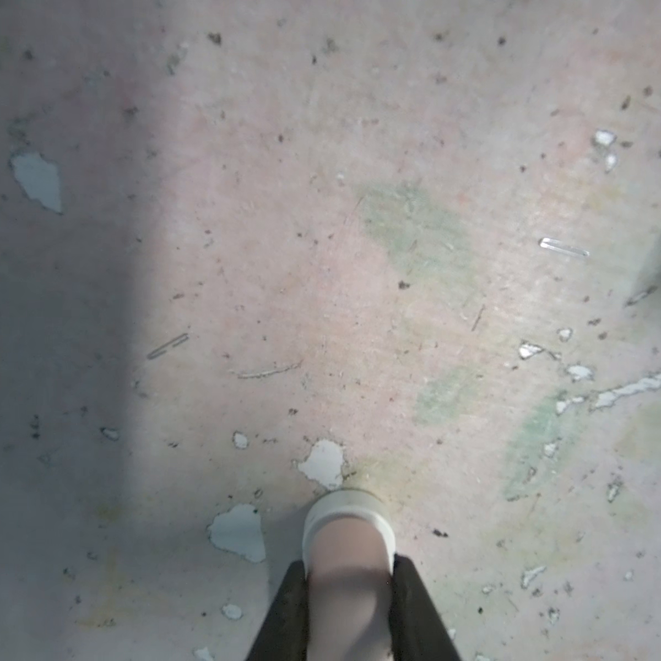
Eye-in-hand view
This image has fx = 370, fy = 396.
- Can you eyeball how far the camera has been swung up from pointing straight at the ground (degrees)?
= 16
